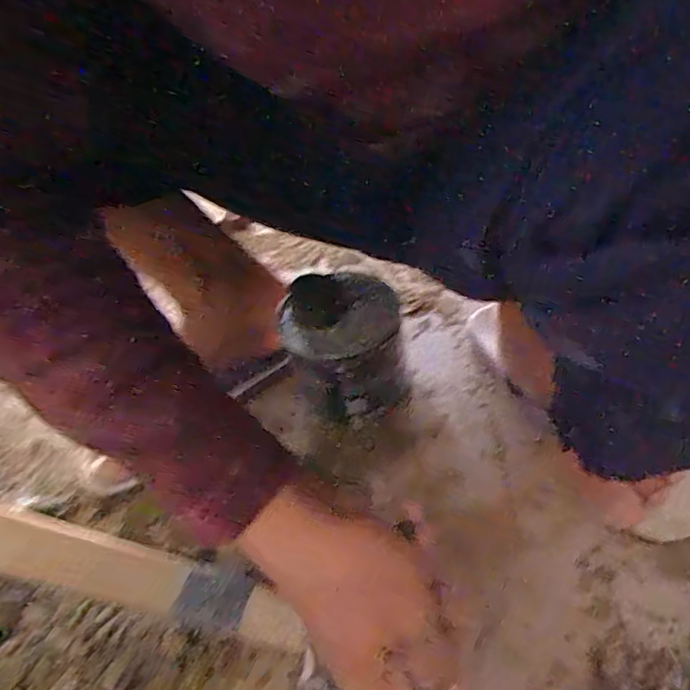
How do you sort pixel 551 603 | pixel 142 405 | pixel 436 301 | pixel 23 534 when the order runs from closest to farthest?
pixel 551 603, pixel 23 534, pixel 142 405, pixel 436 301

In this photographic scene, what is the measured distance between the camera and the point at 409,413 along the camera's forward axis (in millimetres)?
461

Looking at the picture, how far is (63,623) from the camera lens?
375 millimetres

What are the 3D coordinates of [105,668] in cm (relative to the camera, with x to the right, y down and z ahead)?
(-14.7, 20.2, 35.0)

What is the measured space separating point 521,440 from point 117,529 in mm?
316

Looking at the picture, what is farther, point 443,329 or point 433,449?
point 443,329

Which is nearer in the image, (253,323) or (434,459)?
(434,459)

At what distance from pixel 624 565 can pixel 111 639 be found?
33.7cm

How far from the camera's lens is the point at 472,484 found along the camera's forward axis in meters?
0.407

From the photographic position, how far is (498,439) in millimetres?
426

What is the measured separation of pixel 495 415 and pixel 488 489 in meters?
0.066

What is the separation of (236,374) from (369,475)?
0.497ft

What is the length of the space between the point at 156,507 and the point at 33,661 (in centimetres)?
11.6

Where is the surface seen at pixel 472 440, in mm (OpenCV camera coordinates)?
(105, 78, 432)

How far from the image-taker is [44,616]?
38.2cm

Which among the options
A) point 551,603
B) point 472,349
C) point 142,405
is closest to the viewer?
point 551,603

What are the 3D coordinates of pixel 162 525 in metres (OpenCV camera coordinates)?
(-0.136, 0.137, 0.423)

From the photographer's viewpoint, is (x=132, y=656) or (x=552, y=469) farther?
(x=552, y=469)

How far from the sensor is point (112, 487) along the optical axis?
17.60 inches

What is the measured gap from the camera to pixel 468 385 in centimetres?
46.6

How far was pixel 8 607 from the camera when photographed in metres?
0.386

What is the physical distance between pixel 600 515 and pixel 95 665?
34.4 centimetres

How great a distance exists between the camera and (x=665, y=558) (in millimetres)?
336
